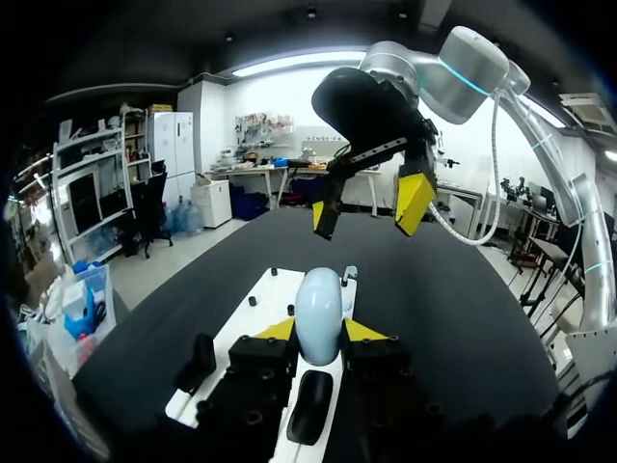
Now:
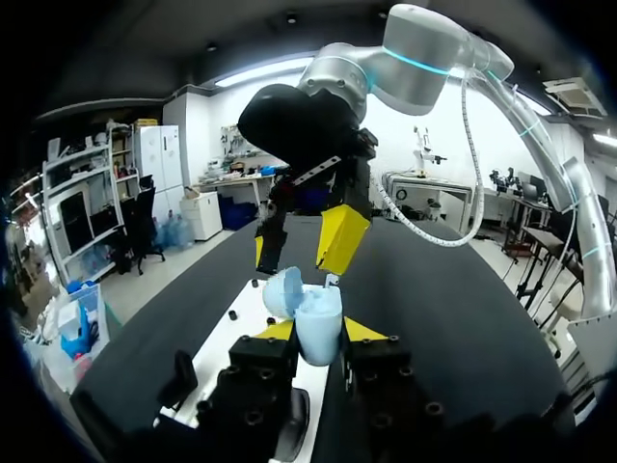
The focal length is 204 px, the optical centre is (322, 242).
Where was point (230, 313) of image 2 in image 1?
[250, 298]
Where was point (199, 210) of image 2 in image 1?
[209, 197]
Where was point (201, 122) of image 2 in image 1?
[215, 111]
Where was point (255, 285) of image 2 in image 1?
[275, 274]
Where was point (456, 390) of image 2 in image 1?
[461, 383]
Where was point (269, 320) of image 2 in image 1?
[289, 308]
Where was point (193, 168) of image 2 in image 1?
[205, 155]
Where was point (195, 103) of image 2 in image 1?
[210, 91]
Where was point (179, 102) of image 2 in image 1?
[195, 90]
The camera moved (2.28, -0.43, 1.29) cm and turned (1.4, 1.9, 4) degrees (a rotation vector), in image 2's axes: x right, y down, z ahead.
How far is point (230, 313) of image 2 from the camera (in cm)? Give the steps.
In image 1: (250, 298)
Lens distortion: too large to triangulate
Estimated depth ≈ 25.2 cm
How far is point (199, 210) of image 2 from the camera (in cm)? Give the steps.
In image 1: (209, 197)
Lens distortion: too large to triangulate
Estimated depth ≈ 227.1 cm
